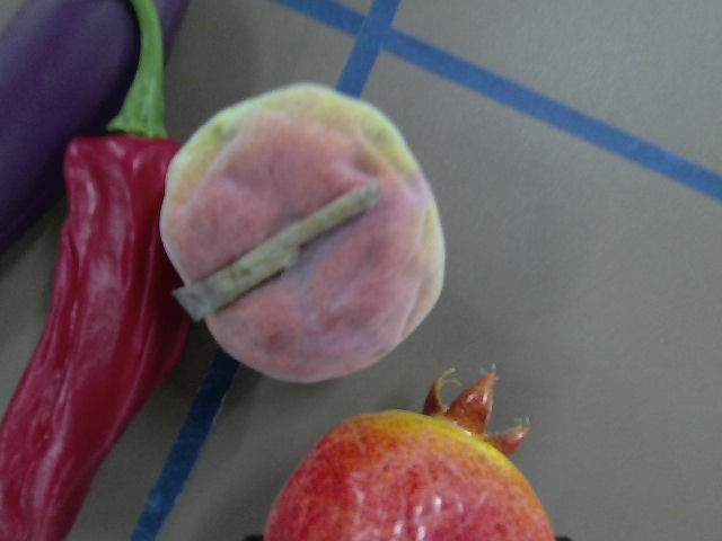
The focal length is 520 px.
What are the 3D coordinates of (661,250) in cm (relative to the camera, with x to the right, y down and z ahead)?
(11.8, -0.7, 20.4)

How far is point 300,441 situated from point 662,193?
0.170 metres

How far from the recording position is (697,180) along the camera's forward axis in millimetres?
207

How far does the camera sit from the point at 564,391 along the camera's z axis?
7.75 inches

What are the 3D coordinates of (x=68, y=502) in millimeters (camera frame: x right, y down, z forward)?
(-90, 72, 159)

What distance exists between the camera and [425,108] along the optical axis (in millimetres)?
201

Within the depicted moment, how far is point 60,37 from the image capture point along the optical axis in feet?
0.501

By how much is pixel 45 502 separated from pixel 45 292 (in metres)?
0.069

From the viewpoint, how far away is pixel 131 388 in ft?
0.516

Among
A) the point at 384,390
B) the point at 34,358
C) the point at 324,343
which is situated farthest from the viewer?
the point at 384,390

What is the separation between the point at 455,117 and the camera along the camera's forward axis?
7.94 inches

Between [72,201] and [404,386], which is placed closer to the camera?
[72,201]

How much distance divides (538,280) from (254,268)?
0.117 metres

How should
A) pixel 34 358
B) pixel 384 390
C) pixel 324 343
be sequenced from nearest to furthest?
pixel 324 343 < pixel 34 358 < pixel 384 390

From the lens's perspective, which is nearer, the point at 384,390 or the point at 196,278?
the point at 196,278

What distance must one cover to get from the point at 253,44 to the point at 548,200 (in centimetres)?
12.8

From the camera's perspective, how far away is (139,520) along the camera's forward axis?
18.2cm

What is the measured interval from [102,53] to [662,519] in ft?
0.830

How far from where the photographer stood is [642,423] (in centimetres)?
19.9

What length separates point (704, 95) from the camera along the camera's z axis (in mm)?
210

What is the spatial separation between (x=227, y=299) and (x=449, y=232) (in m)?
0.096

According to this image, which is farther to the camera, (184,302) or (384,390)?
(384,390)

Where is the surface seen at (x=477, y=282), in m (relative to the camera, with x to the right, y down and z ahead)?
(0.044, 0.005, 0.197)
